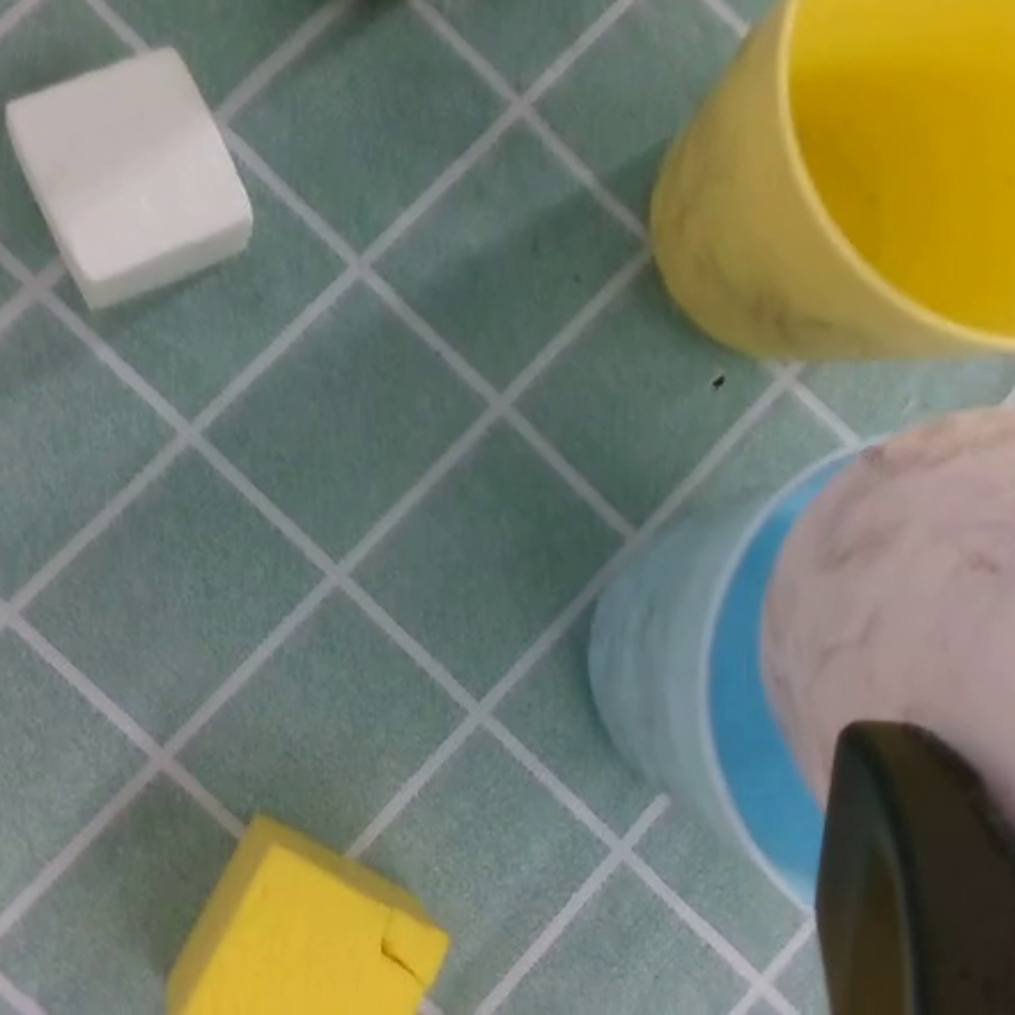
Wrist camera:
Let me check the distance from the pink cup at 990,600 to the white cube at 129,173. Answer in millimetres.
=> Approx. 187 mm.
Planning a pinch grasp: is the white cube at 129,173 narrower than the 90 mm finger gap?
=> Yes.
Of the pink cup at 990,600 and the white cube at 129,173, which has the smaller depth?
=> The pink cup.
